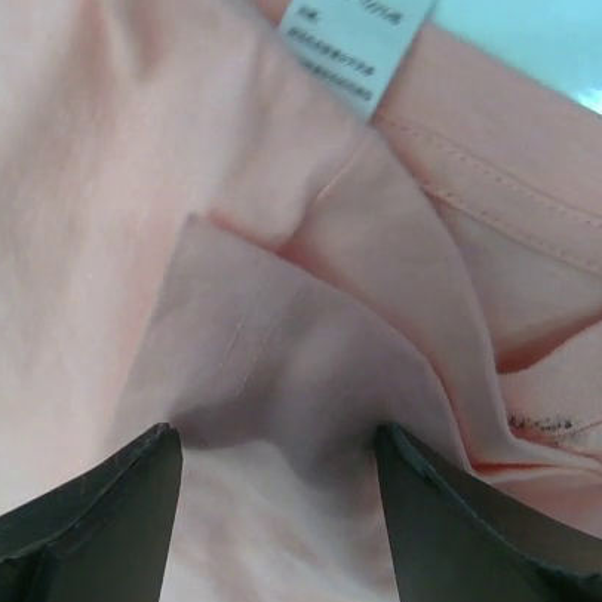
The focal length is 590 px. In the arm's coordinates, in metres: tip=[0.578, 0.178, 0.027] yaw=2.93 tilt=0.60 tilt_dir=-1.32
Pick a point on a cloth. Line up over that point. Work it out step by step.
Cloth: at (169, 233)
Where the gripper would land: (281, 423)
Error right in the image ≈ -0.029 m
Error up in the image ≈ 0.048 m
Image right, in the arm's axes = (cos(yaw), sin(yaw)) = (cos(2.93), sin(2.93)) = (-0.978, 0.210)
Image up, in the arm's axes = (-sin(yaw), cos(yaw)) = (-0.210, -0.978)
Move = error right × image right + error up × image up = -0.029 × (-0.978, 0.210) + 0.048 × (-0.210, -0.978) = (0.018, -0.053) m
Goal = tip + move = (0.578, 0.178) + (0.018, -0.053) = (0.596, 0.125) m
Length of the move = √(0.018² + (-0.053)²) = 0.056 m
Already lined up (within 0.02 m)? 0.056 ≥ 0.02, so no
